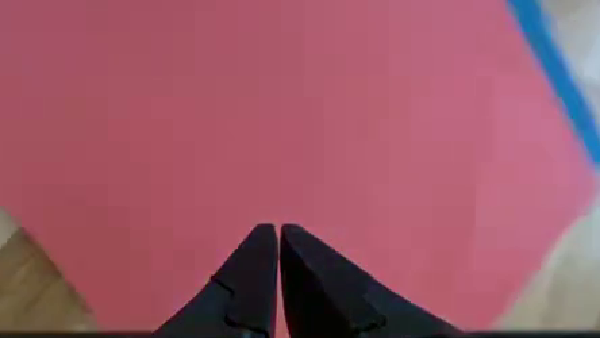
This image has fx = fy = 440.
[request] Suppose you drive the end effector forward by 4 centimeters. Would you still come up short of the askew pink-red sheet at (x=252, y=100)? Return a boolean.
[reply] true
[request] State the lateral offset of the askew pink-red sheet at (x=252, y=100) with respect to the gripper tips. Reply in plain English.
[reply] Seen from the wrist camera, the askew pink-red sheet at (x=252, y=100) is offset from the fingertips by 0.6 centimeters to the left.
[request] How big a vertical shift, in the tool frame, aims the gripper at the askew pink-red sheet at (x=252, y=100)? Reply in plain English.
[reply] In the end effector's frame, the askew pink-red sheet at (x=252, y=100)'s up/down displacement from the approach line is 2.5 centimeters up.
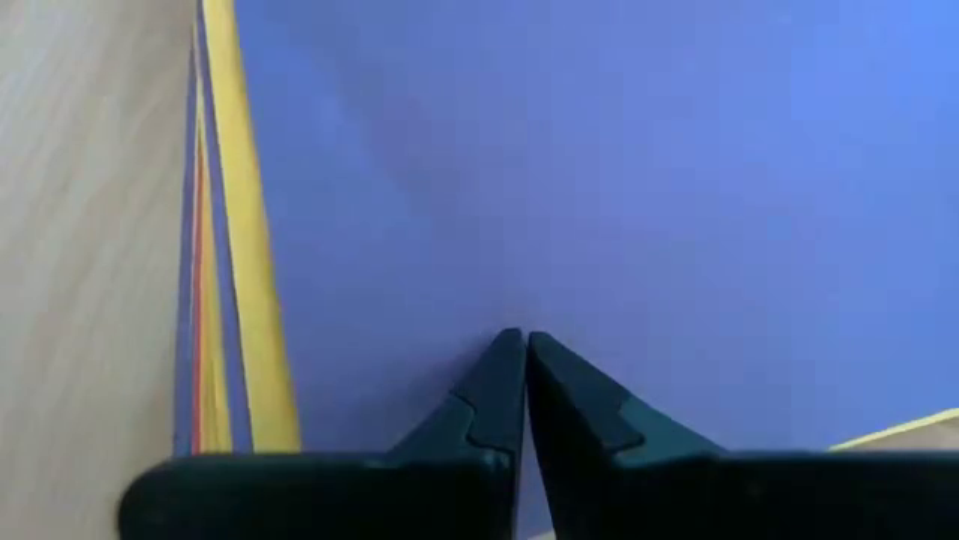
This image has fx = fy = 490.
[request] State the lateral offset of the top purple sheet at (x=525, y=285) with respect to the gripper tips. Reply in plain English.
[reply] Seen from the wrist camera, the top purple sheet at (x=525, y=285) is offset from the fingertips by 0.1 centimeters to the left.
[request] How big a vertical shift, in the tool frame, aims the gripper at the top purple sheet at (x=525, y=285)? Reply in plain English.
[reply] In the end effector's frame, the top purple sheet at (x=525, y=285)'s up/down displacement from the approach line is 1.7 centimeters up.
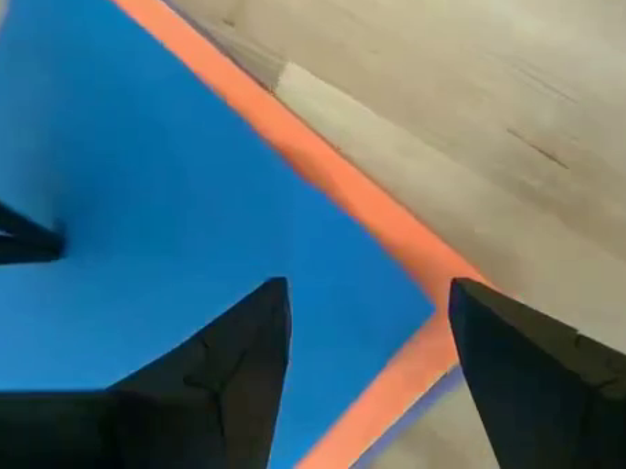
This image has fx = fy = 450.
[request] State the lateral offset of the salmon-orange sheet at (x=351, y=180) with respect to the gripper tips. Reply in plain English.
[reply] Seen from the wrist camera, the salmon-orange sheet at (x=351, y=180) is offset from the fingertips by 0.7 centimeters to the left.
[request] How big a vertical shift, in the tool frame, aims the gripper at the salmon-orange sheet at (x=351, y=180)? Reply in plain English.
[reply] In the end effector's frame, the salmon-orange sheet at (x=351, y=180)'s up/down displacement from the approach line is 1.8 centimeters up.
